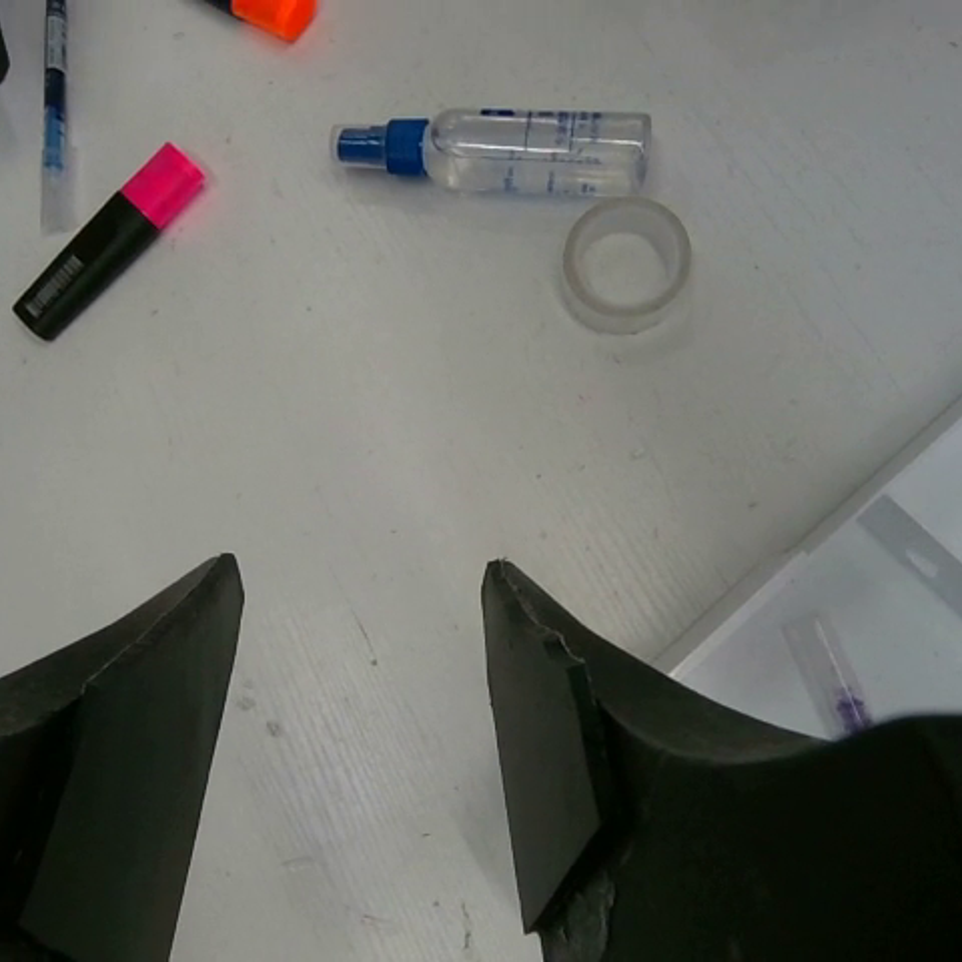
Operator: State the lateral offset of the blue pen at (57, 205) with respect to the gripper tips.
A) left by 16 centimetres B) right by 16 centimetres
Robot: A) left by 16 centimetres
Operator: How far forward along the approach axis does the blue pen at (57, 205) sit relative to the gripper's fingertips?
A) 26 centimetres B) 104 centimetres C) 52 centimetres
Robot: A) 26 centimetres
